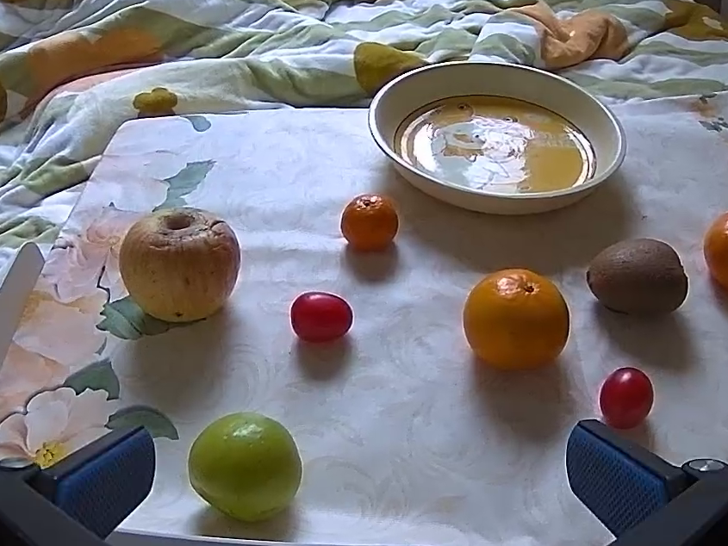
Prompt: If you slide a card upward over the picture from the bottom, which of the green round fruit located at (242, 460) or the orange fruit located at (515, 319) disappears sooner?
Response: the green round fruit

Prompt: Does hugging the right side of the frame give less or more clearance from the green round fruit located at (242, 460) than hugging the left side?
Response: more

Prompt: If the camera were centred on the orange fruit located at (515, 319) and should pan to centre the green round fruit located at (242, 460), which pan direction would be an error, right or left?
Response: right

